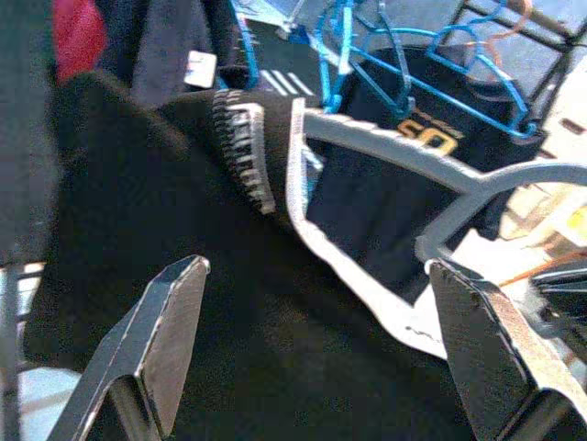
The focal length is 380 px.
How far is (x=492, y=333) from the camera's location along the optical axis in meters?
0.077

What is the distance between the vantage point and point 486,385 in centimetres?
7.8

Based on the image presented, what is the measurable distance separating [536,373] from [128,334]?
0.076m

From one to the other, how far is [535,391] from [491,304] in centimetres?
1.9

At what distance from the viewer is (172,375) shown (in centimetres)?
8.1

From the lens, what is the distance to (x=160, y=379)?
7.5cm

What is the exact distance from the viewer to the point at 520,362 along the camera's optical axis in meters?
0.068

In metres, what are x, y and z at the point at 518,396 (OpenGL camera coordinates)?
(0.041, -0.032, -0.068)

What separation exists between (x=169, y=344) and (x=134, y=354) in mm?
11

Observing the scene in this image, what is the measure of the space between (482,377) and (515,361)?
0.040 ft

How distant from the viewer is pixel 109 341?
74 mm

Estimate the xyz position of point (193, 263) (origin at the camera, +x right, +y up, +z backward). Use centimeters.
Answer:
(-2.8, -1.2, -10.2)

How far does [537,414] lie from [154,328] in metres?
0.073

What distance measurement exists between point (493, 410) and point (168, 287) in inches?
2.90

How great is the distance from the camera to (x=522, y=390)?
2.65 inches

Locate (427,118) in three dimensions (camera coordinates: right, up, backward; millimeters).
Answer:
(247, 191, -702)

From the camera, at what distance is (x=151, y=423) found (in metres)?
0.073

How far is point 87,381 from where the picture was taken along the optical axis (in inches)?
2.62
